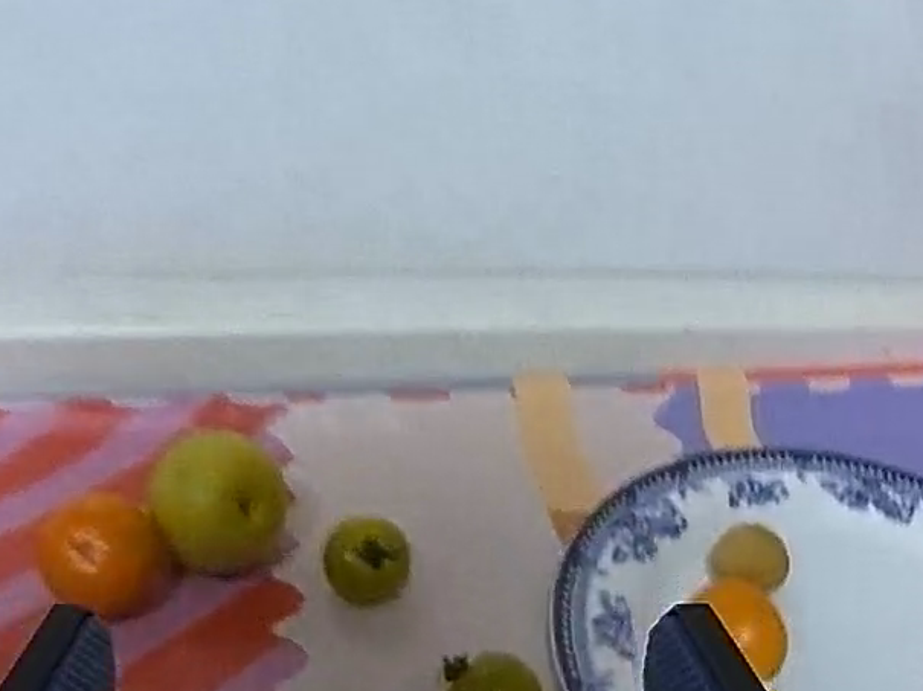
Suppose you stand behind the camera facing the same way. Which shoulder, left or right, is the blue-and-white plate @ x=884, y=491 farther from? Left.
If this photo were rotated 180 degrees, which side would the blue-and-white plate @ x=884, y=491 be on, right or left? Left.
